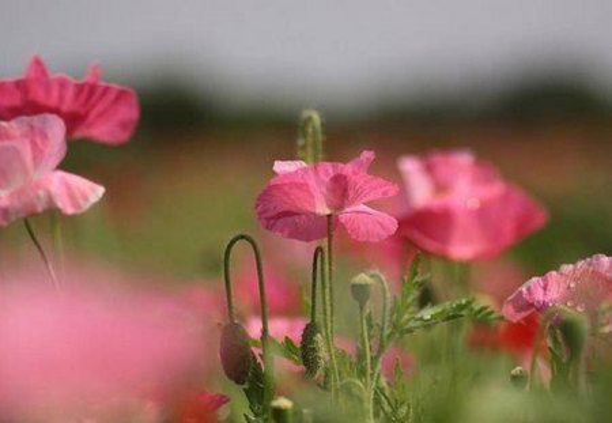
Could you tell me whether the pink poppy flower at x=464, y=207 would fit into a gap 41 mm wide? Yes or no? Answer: no
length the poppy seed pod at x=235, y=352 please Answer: 20 mm
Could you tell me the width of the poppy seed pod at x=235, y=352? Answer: 10 mm
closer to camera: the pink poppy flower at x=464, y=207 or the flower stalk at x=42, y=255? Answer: the flower stalk
